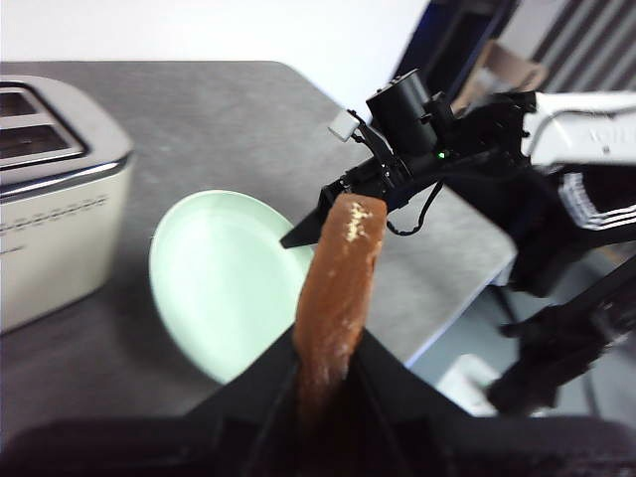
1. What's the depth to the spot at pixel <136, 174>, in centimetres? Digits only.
66.5
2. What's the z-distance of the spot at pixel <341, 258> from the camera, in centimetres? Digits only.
10.5
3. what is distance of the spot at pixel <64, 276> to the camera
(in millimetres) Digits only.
416
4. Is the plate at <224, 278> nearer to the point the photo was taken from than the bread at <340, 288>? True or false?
False
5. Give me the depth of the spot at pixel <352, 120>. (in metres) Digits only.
0.467
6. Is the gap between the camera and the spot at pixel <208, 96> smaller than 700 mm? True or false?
False
